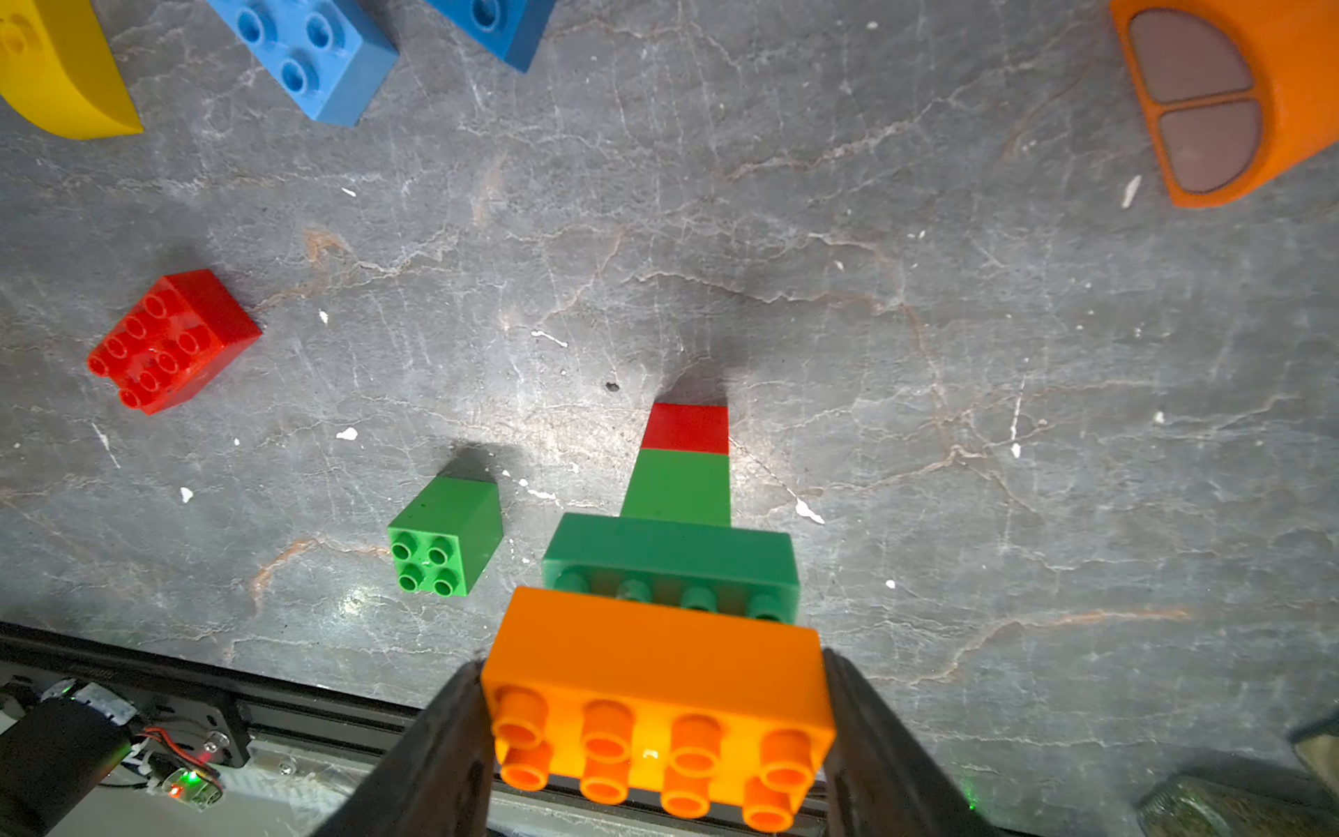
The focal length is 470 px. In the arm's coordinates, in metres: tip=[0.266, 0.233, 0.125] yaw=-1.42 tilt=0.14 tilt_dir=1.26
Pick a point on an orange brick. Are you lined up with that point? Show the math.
Orange brick: at (676, 702)
Where the gripper would land: (659, 685)
Offset right in the picture ≈ 0.004 m
Offset up in the picture ≈ 0.008 m (measured parallel to the ground, though from here the point appears below the landing spot)
Picture right, in the arm's axes = (cos(yaw), sin(yaw)) = (cos(-1.42), sin(-1.42)) = (0.150, -0.989)
Picture up, in the arm's axes = (-sin(yaw), cos(yaw)) = (0.989, 0.150)
Move = offset right × picture right + offset up × picture up = 0.004 × (0.150, -0.989) + 0.008 × (0.989, 0.150) = (0.009, -0.003) m
New position = tip + move = (0.266, 0.233) + (0.009, -0.003) = (0.275, 0.230) m
Distance to move = √(0.009² + (-0.003)²) = 0.009 m
Lined up (within 0.02 m)? 0.009 < 0.02, so yes
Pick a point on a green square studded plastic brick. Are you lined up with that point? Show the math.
Green square studded plastic brick: at (443, 530)
Where the gripper would land: (659, 685)
Offset right in the picture ≈ -0.101 m
Offset up in the picture ≈ -0.034 m (measured parallel to the ground, though from here the point appears above the landing spot)
Picture right, in the arm's axes = (cos(yaw), sin(yaw)) = (cos(-1.42), sin(-1.42)) = (0.150, -0.989)
Picture up, in the arm's axes = (-sin(yaw), cos(yaw)) = (0.989, 0.150)
Move = offset right × picture right + offset up × picture up = -0.101 × (0.150, -0.989) + (-0.034) × (0.989, 0.150) = (-0.049, 0.095) m
New position = tip + move = (0.266, 0.233) + (-0.049, 0.095) = (0.217, 0.328) m
Distance to move = √((-0.049)² + 0.095²) = 0.107 m
Lined up (within 0.02 m)? 0.107 ≥ 0.02, so no
